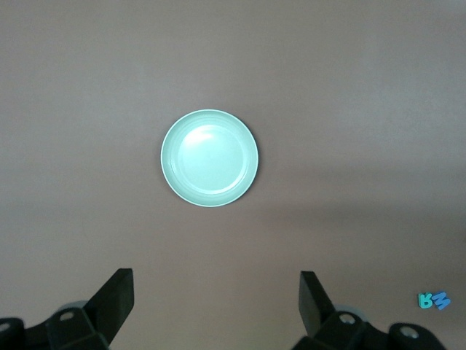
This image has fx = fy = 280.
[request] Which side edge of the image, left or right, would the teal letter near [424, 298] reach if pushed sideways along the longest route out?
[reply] left
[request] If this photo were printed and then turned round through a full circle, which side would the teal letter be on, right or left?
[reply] right
